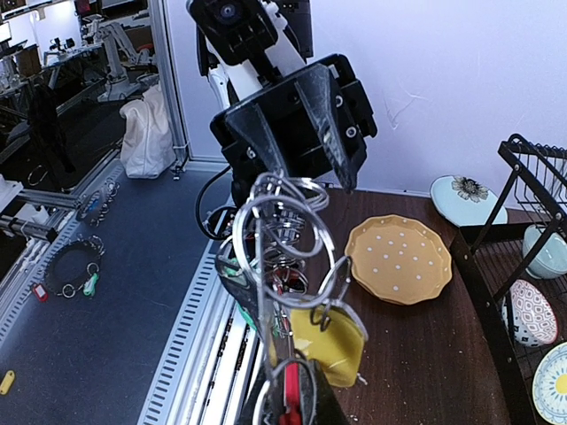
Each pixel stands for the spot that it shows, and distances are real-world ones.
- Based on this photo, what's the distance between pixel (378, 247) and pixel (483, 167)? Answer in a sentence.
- Pixel (483, 167) lies at a distance from pixel (378, 247) of about 37.9 centimeters.
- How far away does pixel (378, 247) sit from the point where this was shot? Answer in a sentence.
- The camera depth at pixel (378, 247) is 52.1 centimeters.
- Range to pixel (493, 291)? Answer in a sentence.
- By my estimate, pixel (493, 291) is 43.7 centimeters from the camera.
